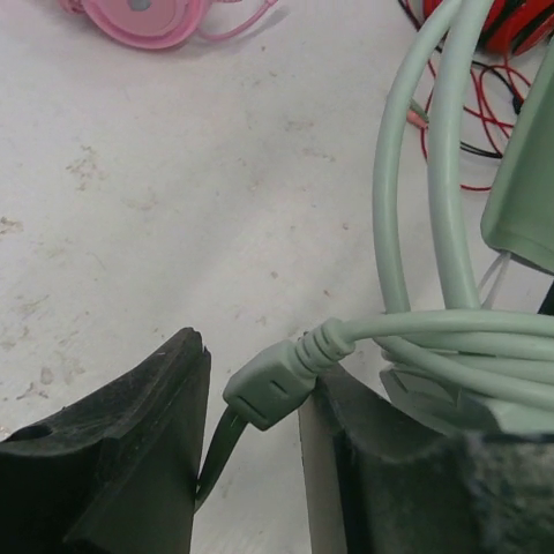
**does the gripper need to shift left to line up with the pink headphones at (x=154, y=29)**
Yes.

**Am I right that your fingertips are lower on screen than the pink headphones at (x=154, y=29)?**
Yes.

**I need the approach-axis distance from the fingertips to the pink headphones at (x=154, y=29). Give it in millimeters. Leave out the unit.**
314

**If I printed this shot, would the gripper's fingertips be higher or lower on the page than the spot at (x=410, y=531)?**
Higher.

